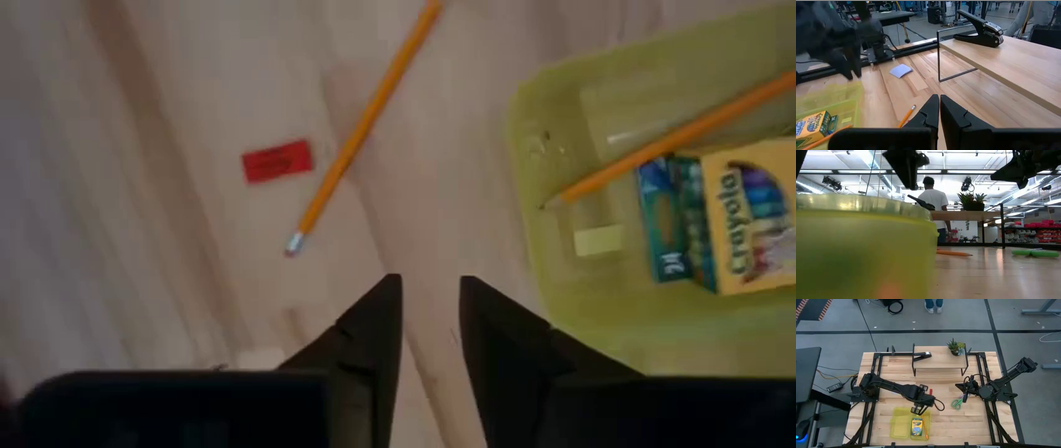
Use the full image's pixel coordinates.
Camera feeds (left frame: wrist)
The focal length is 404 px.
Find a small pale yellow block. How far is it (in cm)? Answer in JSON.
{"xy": [599, 241], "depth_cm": 23.3}
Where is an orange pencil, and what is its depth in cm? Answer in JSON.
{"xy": [361, 129], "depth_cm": 24.5}
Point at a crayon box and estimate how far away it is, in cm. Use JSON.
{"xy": [724, 208], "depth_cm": 18.9}
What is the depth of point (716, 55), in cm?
20.3
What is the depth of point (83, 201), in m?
0.29
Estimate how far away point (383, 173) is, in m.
0.25
